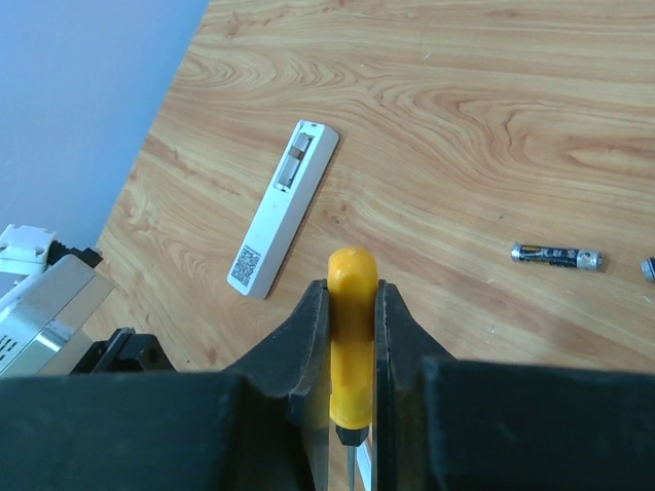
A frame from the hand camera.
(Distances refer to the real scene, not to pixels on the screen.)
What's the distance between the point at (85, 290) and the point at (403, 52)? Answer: 27.8 cm
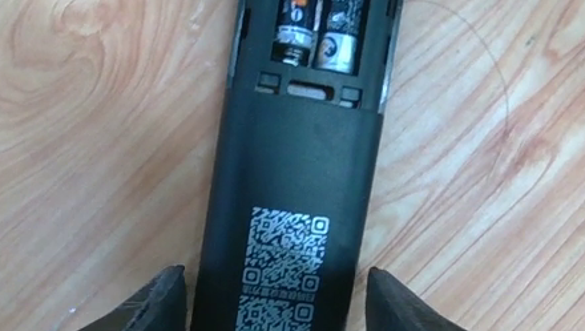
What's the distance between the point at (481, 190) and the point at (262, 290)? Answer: 6.7 cm
